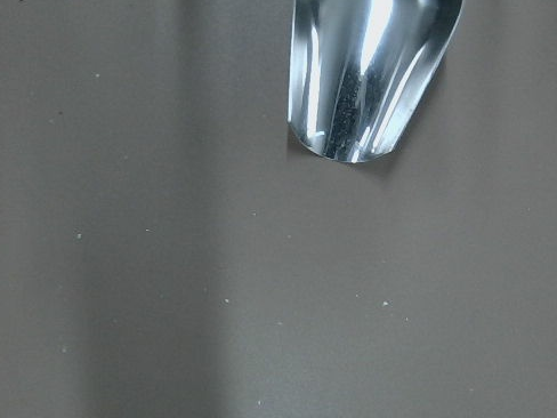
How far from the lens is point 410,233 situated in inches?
13.46

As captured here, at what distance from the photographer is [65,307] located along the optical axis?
345 millimetres

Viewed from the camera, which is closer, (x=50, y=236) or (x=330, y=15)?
(x=330, y=15)

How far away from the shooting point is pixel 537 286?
340 mm

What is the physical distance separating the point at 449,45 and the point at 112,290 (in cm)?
27.1

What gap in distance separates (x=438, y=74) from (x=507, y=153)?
0.225ft

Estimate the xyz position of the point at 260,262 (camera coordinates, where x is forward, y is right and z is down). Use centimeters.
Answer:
(34.3, -1.1, 3.5)

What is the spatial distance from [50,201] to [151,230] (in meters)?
0.066

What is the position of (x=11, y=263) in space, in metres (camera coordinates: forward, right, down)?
(0.346, -0.171, 0.035)

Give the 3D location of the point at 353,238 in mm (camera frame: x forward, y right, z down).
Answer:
(343, 49, 19)

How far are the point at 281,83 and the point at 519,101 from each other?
15.7cm

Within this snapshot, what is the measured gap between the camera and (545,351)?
1.111ft

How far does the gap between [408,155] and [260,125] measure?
0.322ft

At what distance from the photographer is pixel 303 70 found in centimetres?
32.4

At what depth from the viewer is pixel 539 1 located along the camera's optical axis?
13.50 inches

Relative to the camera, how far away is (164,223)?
0.345 meters

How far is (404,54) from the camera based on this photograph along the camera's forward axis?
31.7cm

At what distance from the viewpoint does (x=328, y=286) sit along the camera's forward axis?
0.342 m

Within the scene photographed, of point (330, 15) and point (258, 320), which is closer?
point (330, 15)

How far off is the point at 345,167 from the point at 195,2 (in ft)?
0.470
